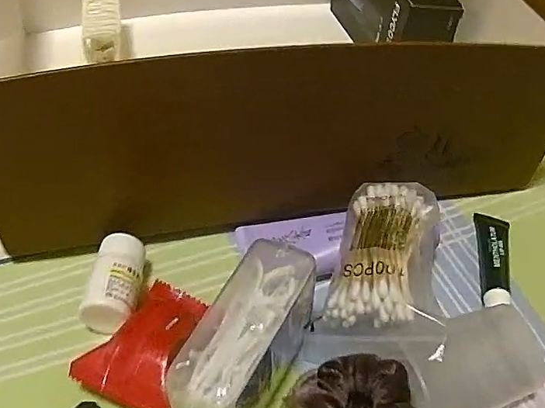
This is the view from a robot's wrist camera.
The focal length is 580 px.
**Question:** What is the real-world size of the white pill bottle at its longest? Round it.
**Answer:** 5 centimeters

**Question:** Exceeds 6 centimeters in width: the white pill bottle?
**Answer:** nope

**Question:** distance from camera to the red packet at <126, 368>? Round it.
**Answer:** 25 centimeters

